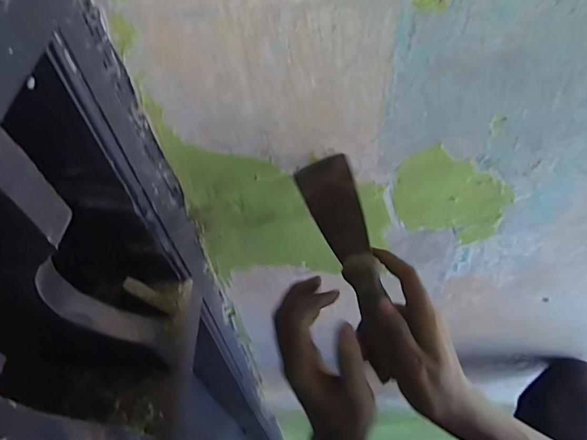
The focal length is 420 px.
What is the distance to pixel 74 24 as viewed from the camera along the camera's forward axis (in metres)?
0.228

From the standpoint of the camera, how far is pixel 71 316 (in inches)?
10.99

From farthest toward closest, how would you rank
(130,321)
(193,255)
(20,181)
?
(193,255) > (130,321) > (20,181)

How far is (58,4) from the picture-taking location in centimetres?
21.2

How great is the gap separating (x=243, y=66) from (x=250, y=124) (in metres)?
0.049

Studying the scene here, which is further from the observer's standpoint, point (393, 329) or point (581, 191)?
point (581, 191)

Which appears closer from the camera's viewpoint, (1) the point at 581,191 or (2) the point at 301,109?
(2) the point at 301,109

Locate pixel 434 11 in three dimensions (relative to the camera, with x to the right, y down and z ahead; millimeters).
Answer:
(83, -123, 246)

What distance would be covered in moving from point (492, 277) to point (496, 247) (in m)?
0.068

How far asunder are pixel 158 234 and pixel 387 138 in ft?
0.674

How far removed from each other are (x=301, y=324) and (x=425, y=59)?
0.701 feet

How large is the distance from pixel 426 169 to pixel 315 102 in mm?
119

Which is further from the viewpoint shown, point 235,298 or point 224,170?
point 235,298

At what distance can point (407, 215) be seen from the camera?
40.5cm

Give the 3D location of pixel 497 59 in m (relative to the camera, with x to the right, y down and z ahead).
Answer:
(0.132, -0.104, 0.269)

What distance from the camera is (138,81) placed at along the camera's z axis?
0.935 feet

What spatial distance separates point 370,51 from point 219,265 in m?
0.304

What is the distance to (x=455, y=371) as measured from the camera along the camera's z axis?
33.2 centimetres

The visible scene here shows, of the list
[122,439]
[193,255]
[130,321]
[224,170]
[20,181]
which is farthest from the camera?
[193,255]

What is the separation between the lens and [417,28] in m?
0.254

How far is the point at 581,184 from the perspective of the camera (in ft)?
1.204

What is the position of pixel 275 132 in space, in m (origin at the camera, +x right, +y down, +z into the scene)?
(-0.014, -0.067, 0.321)

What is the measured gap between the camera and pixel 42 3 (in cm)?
19.8
